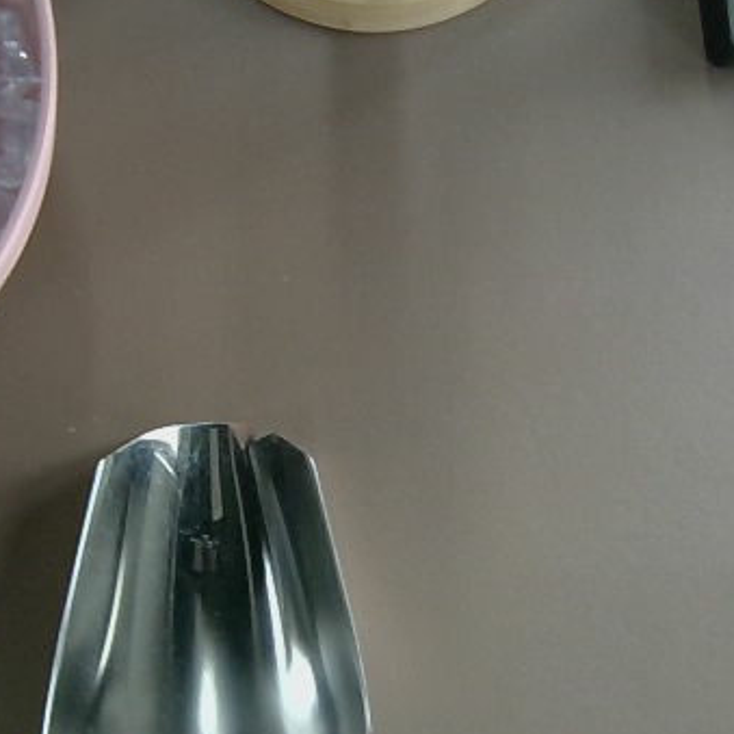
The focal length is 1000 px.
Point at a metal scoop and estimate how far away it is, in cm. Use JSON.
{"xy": [206, 709], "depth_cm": 32.1}
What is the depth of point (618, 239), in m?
0.375
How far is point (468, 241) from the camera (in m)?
0.369
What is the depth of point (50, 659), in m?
0.341
